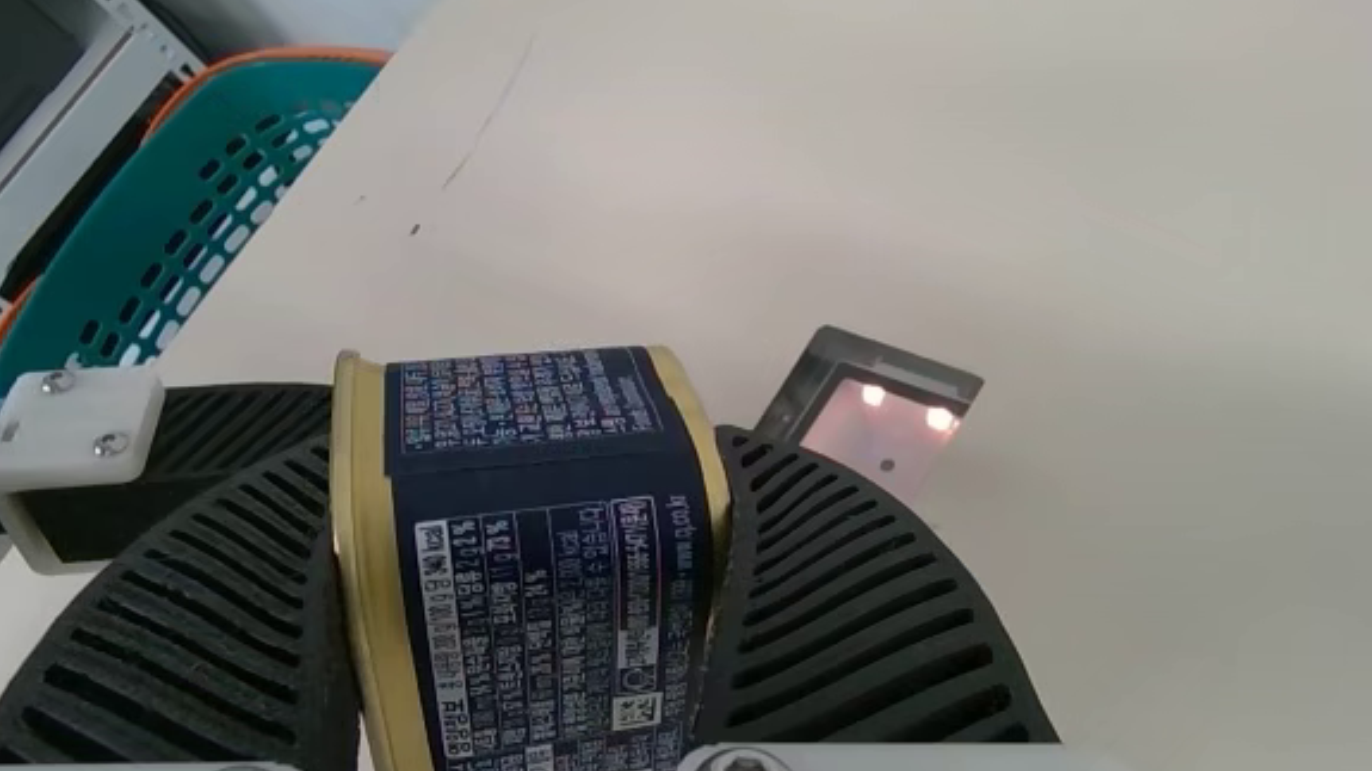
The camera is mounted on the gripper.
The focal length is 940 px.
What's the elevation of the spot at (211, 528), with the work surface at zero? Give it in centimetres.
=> 21
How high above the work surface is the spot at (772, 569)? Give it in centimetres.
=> 19
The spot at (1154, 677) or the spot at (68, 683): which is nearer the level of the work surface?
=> spot at (1154, 677)
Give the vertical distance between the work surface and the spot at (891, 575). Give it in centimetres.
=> 18
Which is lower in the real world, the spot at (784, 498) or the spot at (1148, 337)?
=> spot at (1148, 337)
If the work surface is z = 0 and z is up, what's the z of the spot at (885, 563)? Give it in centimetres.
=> 18
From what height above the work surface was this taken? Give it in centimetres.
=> 27
